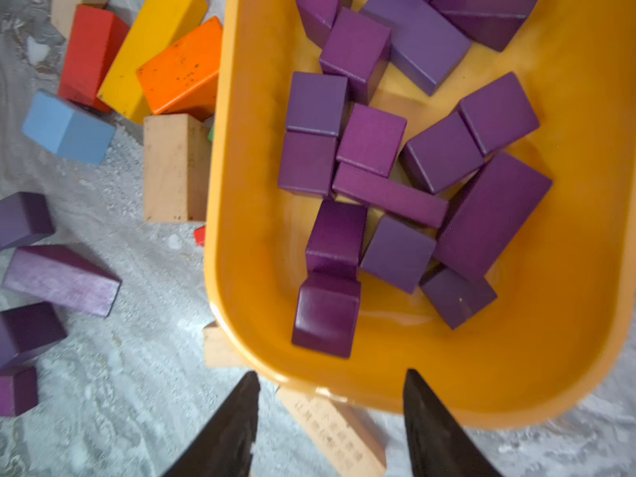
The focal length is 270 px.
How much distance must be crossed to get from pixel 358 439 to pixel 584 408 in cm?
13.4

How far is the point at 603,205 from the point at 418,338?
9.7 cm

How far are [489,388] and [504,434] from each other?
0.275 feet

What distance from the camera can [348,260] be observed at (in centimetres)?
14.2

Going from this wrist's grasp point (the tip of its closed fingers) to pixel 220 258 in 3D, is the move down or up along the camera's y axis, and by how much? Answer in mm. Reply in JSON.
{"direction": "up", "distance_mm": 41}

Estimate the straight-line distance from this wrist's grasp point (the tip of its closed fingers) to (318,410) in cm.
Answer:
8.5

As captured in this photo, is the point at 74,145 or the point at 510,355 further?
the point at 74,145

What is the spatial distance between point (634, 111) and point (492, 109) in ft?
0.159

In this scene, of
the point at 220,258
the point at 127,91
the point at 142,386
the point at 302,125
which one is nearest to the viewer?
the point at 220,258

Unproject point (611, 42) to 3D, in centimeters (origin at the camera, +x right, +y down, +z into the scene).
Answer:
(11.8, -7.3, 10.2)

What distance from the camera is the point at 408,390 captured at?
8.3 centimetres

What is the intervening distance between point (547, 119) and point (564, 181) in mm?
36

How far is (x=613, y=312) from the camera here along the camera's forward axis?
0.301 feet

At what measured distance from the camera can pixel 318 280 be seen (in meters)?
0.136

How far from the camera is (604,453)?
0.499 ft

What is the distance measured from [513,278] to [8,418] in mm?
354

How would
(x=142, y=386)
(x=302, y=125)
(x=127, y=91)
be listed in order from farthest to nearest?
(x=142, y=386) > (x=127, y=91) > (x=302, y=125)

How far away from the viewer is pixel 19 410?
207mm

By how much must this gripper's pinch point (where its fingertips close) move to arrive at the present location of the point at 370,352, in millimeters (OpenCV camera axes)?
(23, 4, 39)

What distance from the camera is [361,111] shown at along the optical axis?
0.137 m

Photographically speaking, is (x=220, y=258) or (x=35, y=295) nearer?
(x=220, y=258)

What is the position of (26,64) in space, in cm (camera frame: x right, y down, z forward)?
(-22.4, -12.5, 21.2)

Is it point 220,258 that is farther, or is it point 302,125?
point 302,125

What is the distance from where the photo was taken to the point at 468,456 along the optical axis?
60mm

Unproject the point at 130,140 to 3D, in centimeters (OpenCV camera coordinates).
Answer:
(-13.6, -6.7, 19.9)

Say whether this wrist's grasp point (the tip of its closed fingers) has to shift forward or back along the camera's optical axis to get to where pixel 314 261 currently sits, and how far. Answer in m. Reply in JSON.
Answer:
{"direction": "forward", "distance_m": 0.051}

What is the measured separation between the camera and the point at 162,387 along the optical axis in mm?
199
